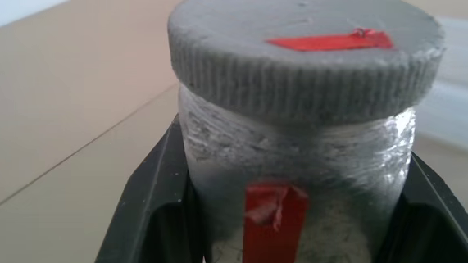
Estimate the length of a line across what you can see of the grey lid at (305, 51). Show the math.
Physical size ≈ 4.7 cm
Edge pixels: (169, 42), (439, 60)
Apparent size = sqrt((439 - 169)^2 + (60 - 42)^2) = 271 px
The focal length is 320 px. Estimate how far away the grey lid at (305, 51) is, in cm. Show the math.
Depth = focal length * physical size / apparent size = 320 * 4.7 / 271 = 5.5 cm
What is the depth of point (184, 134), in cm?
6.3
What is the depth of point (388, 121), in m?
0.055
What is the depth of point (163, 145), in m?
0.072
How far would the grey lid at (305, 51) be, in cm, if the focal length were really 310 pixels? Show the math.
Depth = focal length * physical size / apparent size = 310 * 4.7 / 271 = 5.4 cm
